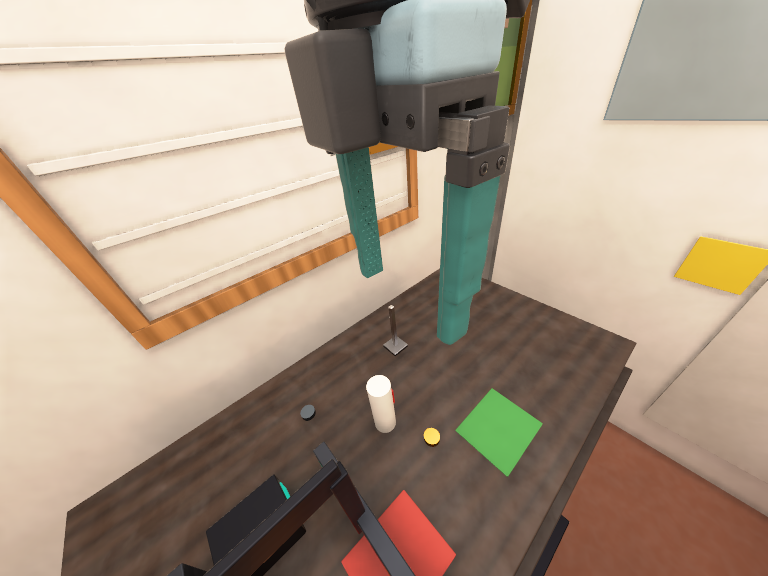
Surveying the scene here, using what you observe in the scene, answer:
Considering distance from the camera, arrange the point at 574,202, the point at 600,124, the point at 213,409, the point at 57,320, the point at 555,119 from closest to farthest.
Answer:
the point at 57,320 → the point at 213,409 → the point at 600,124 → the point at 555,119 → the point at 574,202

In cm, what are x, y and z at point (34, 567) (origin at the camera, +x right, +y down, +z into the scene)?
(-79.9, 63.9, 61.7)

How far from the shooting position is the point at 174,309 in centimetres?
59.4

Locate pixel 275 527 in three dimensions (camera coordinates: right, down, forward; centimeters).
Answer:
(-8.7, 19.2, 21.7)

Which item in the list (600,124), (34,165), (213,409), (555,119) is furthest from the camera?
(555,119)

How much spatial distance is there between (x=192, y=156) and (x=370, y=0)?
0.58 meters

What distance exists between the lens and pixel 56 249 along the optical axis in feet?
1.42

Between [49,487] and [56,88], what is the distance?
2.533ft

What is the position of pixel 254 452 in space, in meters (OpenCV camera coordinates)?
(-0.236, 0.300, 0.493)

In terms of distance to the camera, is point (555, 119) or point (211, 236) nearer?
point (211, 236)

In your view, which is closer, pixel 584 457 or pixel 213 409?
pixel 584 457

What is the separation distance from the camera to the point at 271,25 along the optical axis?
51.0 cm

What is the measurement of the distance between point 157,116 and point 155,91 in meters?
0.04

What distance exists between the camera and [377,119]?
107 mm

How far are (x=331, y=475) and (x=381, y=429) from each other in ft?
0.88

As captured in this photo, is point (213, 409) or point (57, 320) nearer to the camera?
point (57, 320)

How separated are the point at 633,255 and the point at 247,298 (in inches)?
50.53

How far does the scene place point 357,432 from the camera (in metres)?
0.50

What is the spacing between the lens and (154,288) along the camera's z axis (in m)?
0.55

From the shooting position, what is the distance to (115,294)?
1.656ft

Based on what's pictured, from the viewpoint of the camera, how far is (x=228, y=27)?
473mm

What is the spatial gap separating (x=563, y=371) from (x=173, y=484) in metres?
0.76

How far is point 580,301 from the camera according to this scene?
118.9 centimetres
